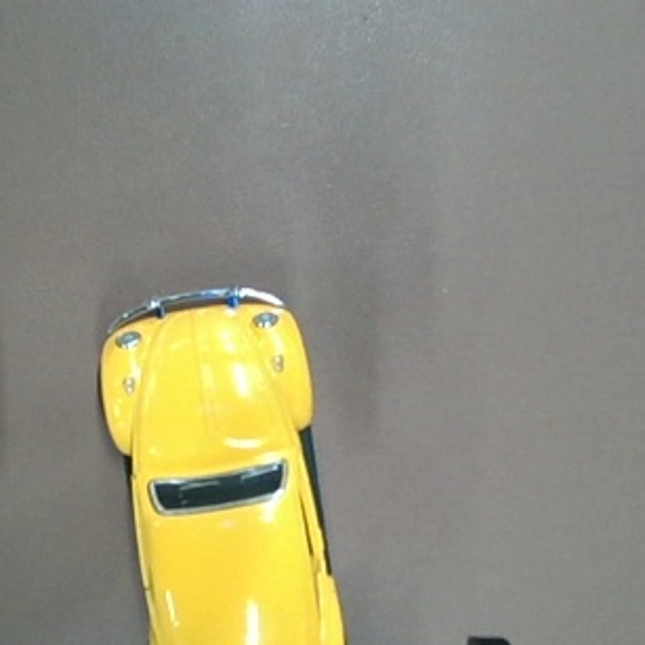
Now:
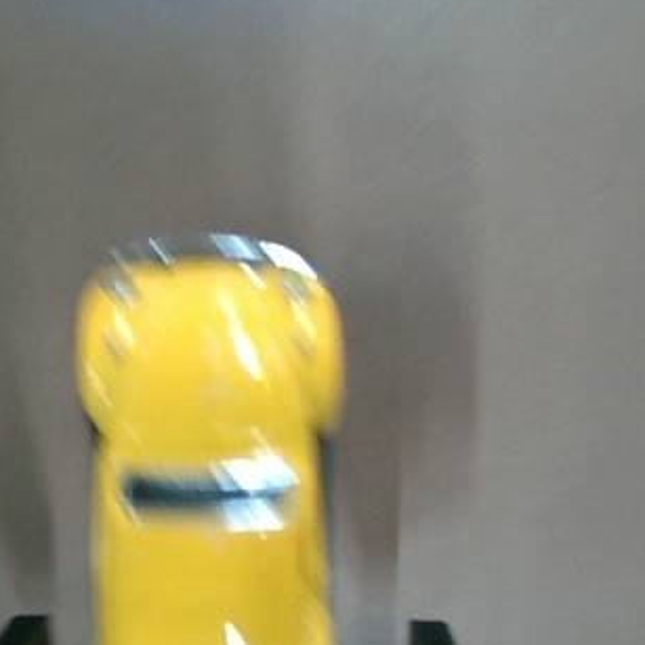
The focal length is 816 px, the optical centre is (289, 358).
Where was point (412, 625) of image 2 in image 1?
on the gripper
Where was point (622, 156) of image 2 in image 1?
out of view
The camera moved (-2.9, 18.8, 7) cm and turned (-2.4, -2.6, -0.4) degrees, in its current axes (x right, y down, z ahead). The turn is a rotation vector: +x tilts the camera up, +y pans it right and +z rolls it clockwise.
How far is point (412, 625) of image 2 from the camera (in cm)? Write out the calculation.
Same point in image 1: it moves with the camera, so can't triangulate
Depth by eye ≈ 14.8 cm
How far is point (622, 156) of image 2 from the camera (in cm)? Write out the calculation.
Same point in image 1: out of view, so can't triangulate
Depth by eye ≈ 15.6 cm
